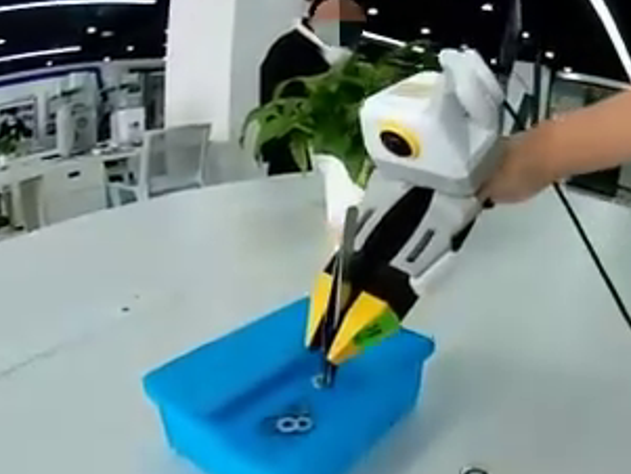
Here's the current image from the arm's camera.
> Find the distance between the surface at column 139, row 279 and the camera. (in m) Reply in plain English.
The surface at column 139, row 279 has a depth from the camera of 0.555 m.
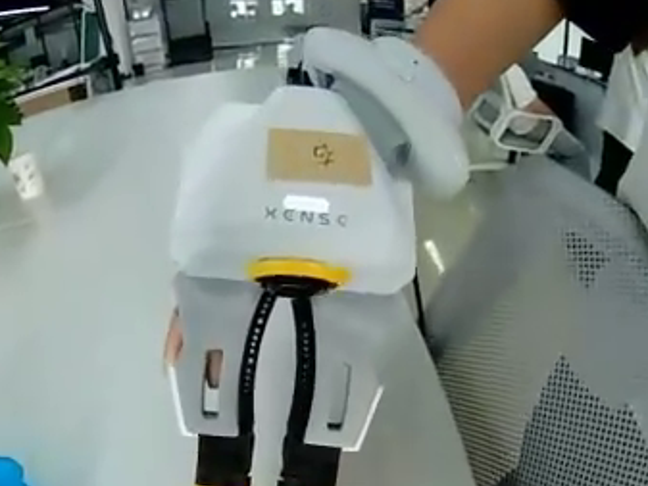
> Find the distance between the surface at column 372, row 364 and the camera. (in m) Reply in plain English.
The surface at column 372, row 364 has a depth from the camera of 0.150 m.
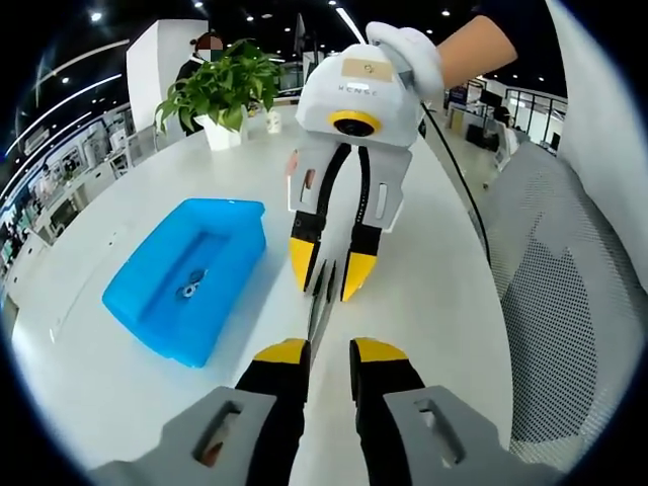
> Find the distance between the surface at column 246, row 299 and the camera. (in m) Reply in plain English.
The surface at column 246, row 299 has a depth from the camera of 0.183 m.
